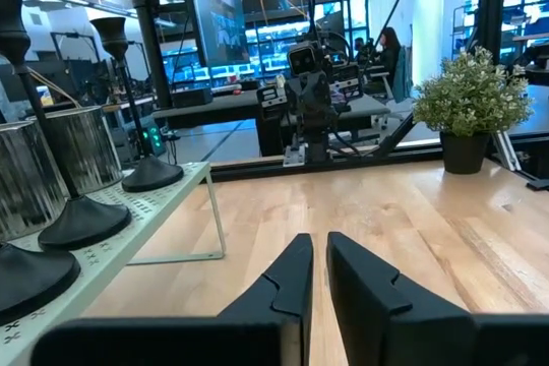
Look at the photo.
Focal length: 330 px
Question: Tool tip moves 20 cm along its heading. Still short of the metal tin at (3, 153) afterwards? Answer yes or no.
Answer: no

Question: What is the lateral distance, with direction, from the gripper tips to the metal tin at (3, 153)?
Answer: left by 23.7 cm

